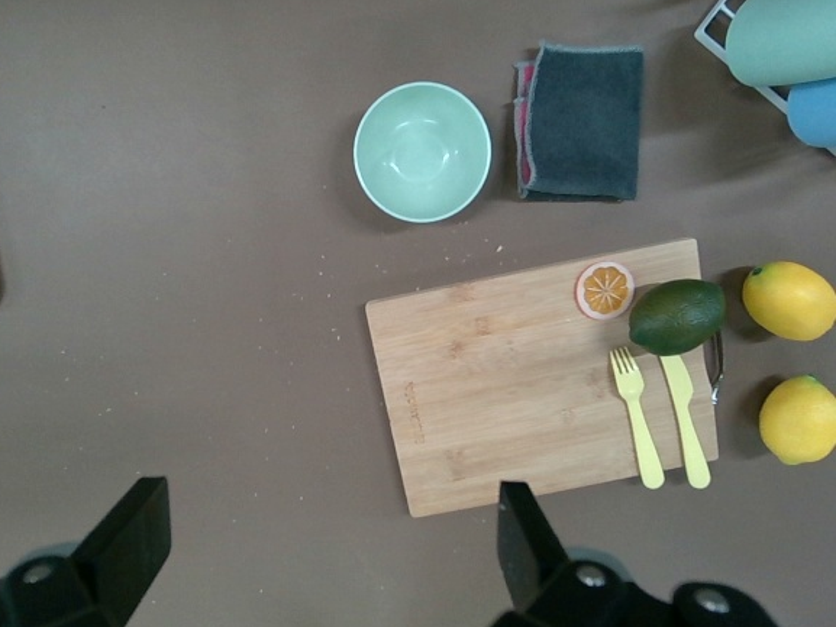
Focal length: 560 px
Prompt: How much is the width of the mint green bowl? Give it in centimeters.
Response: 12.1 cm.

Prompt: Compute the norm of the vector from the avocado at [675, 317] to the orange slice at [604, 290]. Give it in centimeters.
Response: 7.0 cm.

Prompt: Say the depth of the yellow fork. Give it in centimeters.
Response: 56.3 cm.

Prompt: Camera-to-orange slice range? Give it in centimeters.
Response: 54.2 cm.

